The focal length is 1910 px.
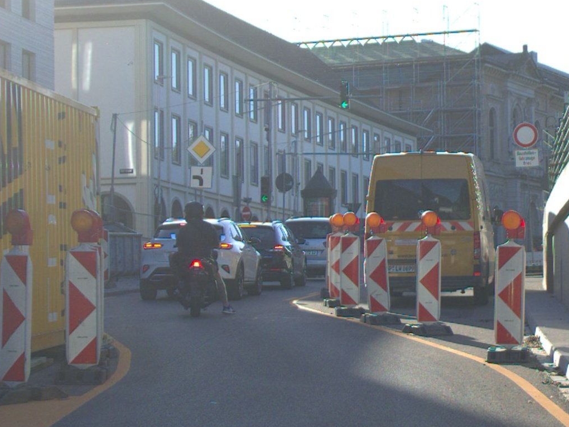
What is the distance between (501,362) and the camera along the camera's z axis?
19589 mm

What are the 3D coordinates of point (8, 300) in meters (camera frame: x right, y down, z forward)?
(-2.35, 0.74, 16.34)

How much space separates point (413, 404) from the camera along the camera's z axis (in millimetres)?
15508

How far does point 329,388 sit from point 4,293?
2.94 m

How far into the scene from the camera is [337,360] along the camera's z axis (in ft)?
64.8

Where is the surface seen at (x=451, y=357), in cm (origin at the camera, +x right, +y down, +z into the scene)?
(177, 152, 2025)

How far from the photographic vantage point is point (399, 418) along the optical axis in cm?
1432

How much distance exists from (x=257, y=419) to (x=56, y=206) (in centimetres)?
501

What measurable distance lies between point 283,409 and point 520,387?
9.37 ft

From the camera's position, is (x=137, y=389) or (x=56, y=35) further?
(x=56, y=35)

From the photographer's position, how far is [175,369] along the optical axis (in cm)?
1842

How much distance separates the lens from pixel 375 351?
69.0 feet

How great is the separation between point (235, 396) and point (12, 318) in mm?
2032

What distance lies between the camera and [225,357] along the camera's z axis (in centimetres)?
2004

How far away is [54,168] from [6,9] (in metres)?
45.3

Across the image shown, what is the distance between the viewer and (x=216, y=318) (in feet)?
91.0

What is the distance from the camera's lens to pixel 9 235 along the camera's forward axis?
16591 millimetres

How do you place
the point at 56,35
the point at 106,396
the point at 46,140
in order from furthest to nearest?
the point at 56,35 > the point at 46,140 > the point at 106,396

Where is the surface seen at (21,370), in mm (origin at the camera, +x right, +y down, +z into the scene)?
(-2114, 1251, 15421)

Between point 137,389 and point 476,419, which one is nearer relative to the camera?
point 476,419

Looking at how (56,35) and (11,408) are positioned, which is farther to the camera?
(56,35)

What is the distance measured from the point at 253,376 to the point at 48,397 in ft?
9.77

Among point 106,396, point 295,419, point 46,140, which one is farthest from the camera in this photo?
point 46,140
